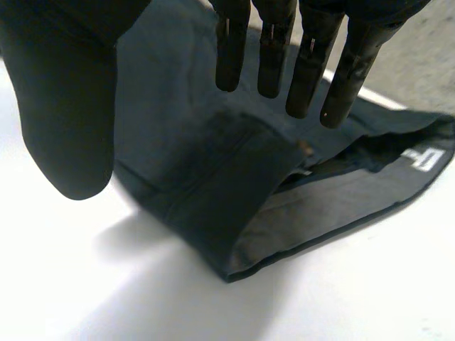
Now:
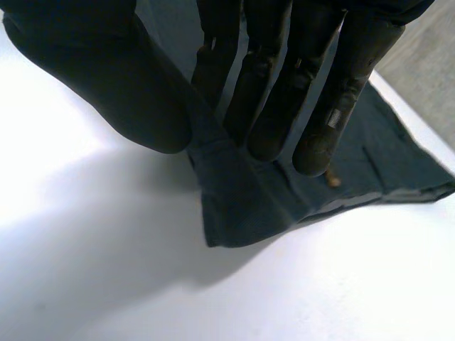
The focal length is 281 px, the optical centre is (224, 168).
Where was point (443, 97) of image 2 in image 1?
[412, 78]
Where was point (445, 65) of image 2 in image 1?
[401, 49]
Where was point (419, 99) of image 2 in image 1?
[390, 87]
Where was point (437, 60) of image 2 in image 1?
[392, 47]
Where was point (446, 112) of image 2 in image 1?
[420, 91]
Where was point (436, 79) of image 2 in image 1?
[398, 64]
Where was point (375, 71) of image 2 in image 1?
hidden
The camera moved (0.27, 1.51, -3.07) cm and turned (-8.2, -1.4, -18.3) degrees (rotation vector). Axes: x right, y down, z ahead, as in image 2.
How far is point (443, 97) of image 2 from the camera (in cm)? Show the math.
In image 1: (412, 78)
Lens distortion: small
Without the rotation = (412, 78) rotated by (8.2, 1.4, 18.3) degrees = (457, 100)
Disparity in x = 457 - 443 = 14 px
Pixels from centre = 457 - 224 = 233 px
Depth = (focal length * move right - pixels from centre * move ahead) / disparity = (281 * 0.27 - 233 * (-3.07)) / 14 = (75.87 - (-715.31)) / 14 = 791.18 / 14 = 56.5 cm
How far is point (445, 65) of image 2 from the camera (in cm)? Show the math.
In image 1: (401, 49)
Lens distortion: small
Without the rotation = (401, 49) rotated by (8.2, 1.4, 18.3) degrees = (459, 66)
Disparity in x = 459 - 445 = 14 px
Pixels from centre = 459 - 224 = 235 px
Depth = (focal length * move right - pixels from centre * move ahead) / disparity = (281 * 0.27 - 235 * (-3.07)) / 14 = (75.87 - (-721.45)) / 14 = 797.32 / 14 = 57.0 cm
